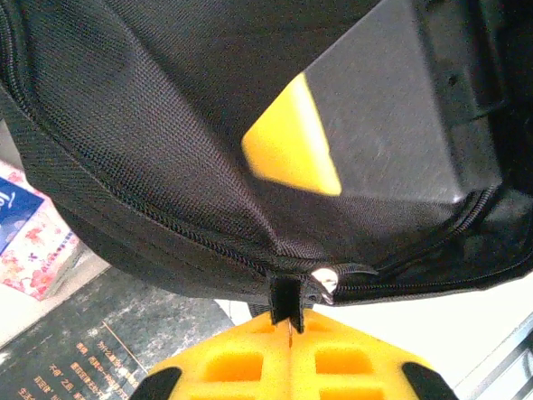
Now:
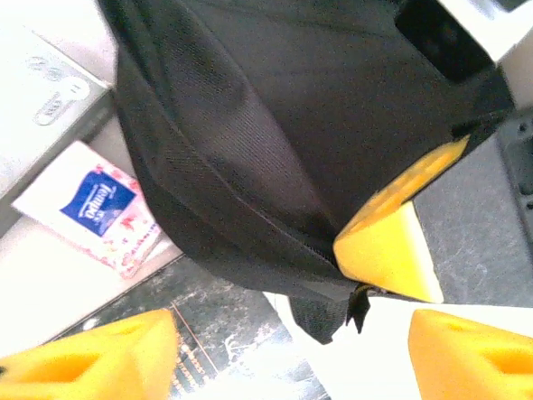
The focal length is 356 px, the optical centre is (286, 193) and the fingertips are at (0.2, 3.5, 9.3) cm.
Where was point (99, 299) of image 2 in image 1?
[10, 328]
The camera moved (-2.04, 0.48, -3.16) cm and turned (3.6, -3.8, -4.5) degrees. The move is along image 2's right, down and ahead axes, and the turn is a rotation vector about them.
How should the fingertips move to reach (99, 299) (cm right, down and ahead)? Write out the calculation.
Same point in image 1: (10, 328)
Lens distortion: small
With the camera's turn undone = (10, 328) rotated by (-3.6, 3.8, 4.5) degrees = (30, 326)
Shift in x = 30 - 99 = -69 px
Pixels from centre = 30 - 286 = -256 px
Depth = (focal length · move right - pixels from centre · move ahead) / shift = (356 · (-2.04) - (-256) · (-3.16)) / (-69) = (-726.24 - 808.96) / (-69) = -1535.2 / (-69) = 22.2 cm
Right of the camera = (x - centre x) · depth / focal length = (99 - 286) · 22.2 / 356 = -11.7 cm
Down from the camera = (y - centre y) · depth / focal length = (299 - 193) · 22.2 / 356 = 6.6 cm
From the fingertips = (right, down, depth) - fingertips = (-11.7, 6.6, 22.2) - (0.2, 3.5, 9.3) = (-11.9, 3.1, 12.9) cm
Is that point where the fingertips would close? no
